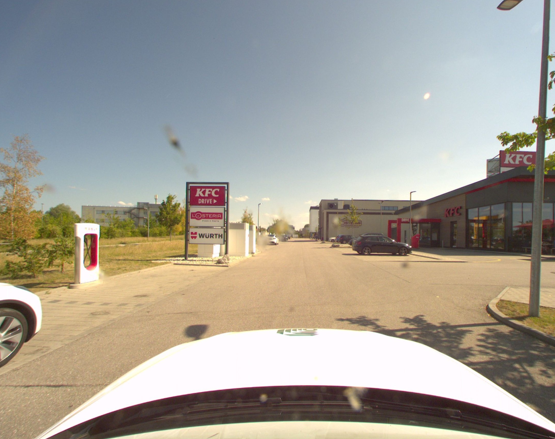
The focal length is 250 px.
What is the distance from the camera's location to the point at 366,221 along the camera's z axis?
5300 centimetres

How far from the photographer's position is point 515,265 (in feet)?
37.5

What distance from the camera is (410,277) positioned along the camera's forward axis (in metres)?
8.35

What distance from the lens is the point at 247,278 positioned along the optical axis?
9.07m

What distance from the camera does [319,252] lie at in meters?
19.8

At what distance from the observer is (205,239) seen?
14092mm

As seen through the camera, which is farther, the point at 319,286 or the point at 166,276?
the point at 166,276

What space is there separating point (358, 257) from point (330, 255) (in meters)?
2.16

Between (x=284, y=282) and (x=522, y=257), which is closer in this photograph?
(x=284, y=282)

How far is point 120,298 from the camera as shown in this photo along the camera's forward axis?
6.30 meters

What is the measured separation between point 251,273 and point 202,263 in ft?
13.4

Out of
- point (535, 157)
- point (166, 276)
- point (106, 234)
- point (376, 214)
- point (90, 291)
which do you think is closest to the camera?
point (535, 157)

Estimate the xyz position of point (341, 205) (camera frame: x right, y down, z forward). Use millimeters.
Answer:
(14470, -2977, 55508)

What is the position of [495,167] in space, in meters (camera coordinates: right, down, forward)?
(49.88, -11.69, 54.40)

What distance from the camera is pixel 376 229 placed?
173 feet

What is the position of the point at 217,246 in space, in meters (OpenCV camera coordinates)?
(-3.84, 1.76, 16.48)

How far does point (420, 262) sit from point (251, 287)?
9.72 metres

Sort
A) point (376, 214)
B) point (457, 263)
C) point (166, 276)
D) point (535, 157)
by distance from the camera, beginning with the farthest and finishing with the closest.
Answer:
point (376, 214) → point (457, 263) → point (166, 276) → point (535, 157)

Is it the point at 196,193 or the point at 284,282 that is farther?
the point at 196,193

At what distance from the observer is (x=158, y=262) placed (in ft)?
42.3

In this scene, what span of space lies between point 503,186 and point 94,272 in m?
27.4

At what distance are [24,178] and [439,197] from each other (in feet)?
135

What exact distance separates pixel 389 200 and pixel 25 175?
57.9 metres
